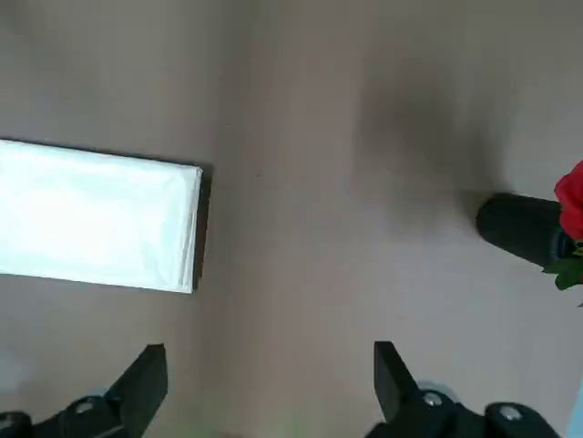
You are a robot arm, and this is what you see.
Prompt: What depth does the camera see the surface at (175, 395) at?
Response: ~701 mm

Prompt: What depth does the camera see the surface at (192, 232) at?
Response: ~627 mm

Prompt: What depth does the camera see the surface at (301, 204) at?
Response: ~638 mm

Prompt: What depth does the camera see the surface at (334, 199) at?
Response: ~637 mm

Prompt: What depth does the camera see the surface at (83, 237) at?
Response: ~636 mm

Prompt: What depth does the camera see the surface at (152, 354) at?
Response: ~132 mm

